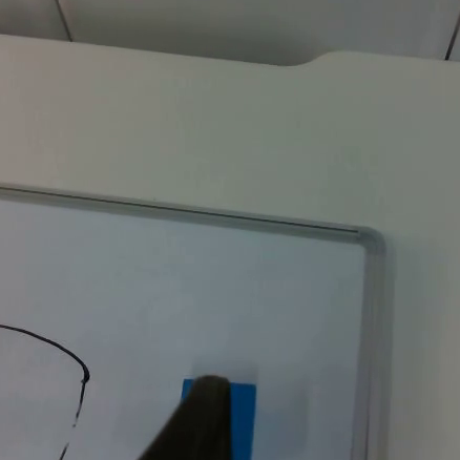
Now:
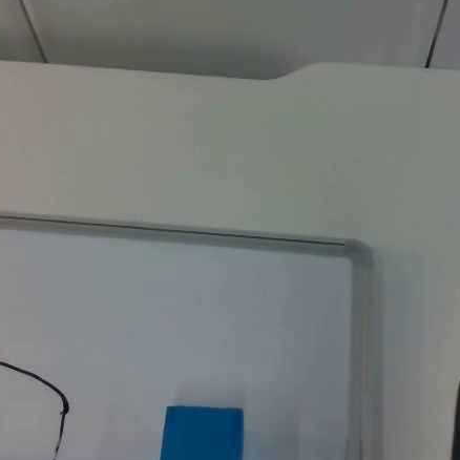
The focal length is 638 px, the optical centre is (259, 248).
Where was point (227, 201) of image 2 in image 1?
[245, 184]
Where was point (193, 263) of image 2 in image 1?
[211, 243]
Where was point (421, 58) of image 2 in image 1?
[440, 50]
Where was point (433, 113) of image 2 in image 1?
[449, 106]
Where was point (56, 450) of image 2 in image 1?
[76, 415]
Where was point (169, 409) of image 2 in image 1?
[186, 381]
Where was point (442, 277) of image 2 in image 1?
[451, 267]
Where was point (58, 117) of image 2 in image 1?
[82, 95]
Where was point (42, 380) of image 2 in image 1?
[64, 349]
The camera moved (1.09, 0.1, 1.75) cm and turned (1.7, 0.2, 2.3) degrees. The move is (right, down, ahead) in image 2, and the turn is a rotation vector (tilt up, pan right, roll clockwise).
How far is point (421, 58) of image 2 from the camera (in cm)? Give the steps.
In image 1: (440, 50)
Lens distortion: small
Without the rotation = (440, 50) rotated by (-1.7, -0.2, -2.3) degrees = (428, 64)
Disparity in x = 428 - 421 = 7 px, too small to triangulate
Depth ~ 62.7 cm
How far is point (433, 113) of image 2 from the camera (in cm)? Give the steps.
In image 1: (449, 106)
Lens distortion: small
Without the rotation = (449, 106) rotated by (-1.7, -0.2, -2.3) degrees = (440, 118)
Disparity in x = 440 - 433 = 7 px, too small to triangulate
Depth ~ 60.9 cm
